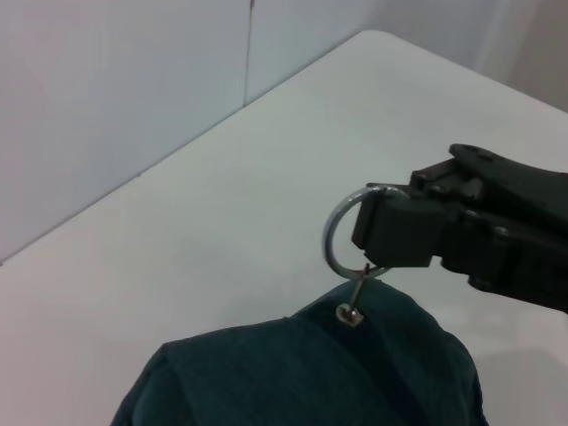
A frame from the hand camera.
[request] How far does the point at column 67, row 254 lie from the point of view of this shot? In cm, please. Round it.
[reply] ~44 centimeters
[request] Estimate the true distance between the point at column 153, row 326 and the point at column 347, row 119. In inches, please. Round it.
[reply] ~11 inches
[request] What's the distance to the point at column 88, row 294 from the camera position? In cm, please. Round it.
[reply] ~42 centimeters
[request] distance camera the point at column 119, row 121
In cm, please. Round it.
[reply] ~45 centimeters
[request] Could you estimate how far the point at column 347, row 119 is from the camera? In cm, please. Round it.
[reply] ~59 centimeters
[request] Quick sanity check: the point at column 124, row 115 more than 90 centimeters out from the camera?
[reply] no
